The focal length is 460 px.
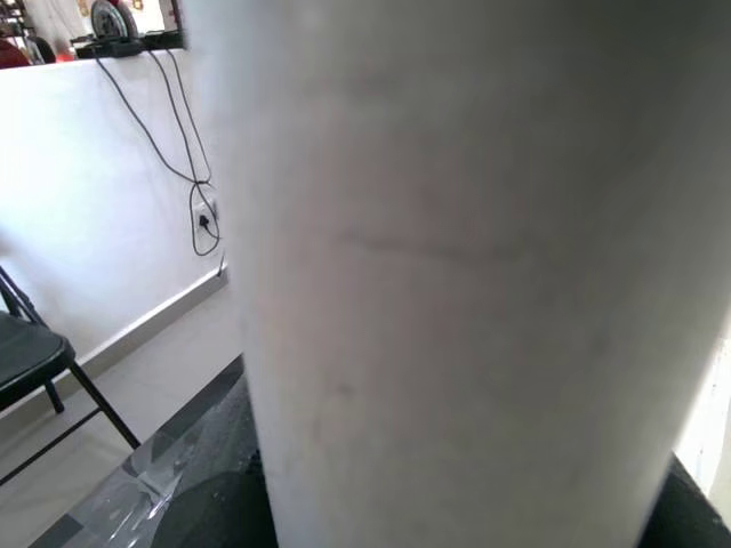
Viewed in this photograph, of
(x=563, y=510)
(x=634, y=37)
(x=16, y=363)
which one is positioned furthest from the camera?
(x=16, y=363)

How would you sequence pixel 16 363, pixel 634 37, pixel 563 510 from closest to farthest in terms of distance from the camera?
pixel 634 37 → pixel 563 510 → pixel 16 363

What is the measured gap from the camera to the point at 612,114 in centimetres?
3.9

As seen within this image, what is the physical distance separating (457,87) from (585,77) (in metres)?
0.010

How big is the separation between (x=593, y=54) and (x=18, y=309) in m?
1.205

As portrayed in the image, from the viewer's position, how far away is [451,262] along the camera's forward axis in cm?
4.5

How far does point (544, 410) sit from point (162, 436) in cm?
23.8

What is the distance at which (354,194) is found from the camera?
46 millimetres

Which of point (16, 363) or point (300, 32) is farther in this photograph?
point (16, 363)

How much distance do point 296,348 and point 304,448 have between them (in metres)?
0.014

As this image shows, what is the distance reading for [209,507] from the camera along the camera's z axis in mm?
61

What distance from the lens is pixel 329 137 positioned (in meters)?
0.044

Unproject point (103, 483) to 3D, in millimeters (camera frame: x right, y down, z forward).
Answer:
(-127, 101, 221)

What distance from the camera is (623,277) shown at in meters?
0.045

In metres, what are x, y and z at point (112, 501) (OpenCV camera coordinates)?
(-0.118, 0.106, 0.212)

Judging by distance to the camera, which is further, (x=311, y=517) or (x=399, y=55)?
(x=311, y=517)

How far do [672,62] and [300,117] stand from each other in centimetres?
3.2

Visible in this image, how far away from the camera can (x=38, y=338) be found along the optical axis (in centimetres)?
86.2

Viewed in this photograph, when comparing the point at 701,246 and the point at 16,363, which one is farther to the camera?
the point at 16,363

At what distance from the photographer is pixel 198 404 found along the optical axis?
25.3cm

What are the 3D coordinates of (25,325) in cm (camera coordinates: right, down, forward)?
(-67.2, 10.7, 90.0)

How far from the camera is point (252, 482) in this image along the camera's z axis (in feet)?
0.214
